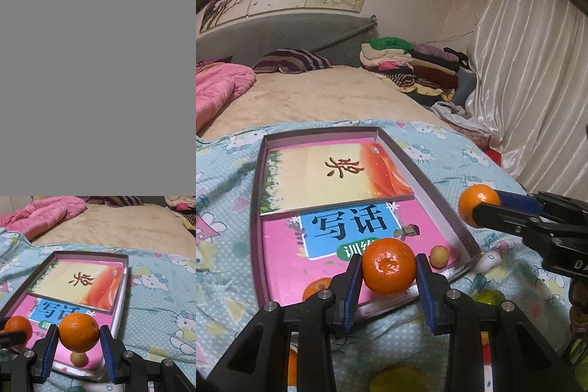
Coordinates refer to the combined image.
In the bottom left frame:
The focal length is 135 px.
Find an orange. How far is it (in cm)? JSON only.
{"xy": [79, 333], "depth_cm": 10.7}
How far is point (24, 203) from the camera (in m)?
2.04
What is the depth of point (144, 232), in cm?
52.4
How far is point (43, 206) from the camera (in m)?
1.13
